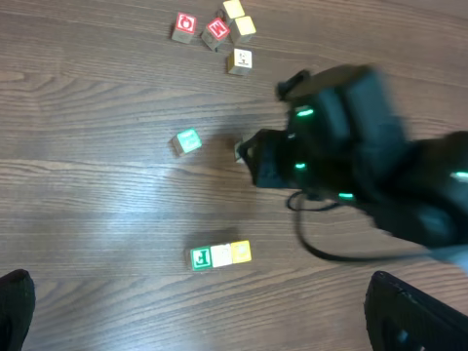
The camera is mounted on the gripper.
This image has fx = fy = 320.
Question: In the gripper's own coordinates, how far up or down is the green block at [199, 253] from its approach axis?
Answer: 22.0 centimeters down.

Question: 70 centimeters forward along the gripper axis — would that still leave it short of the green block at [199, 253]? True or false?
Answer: False.

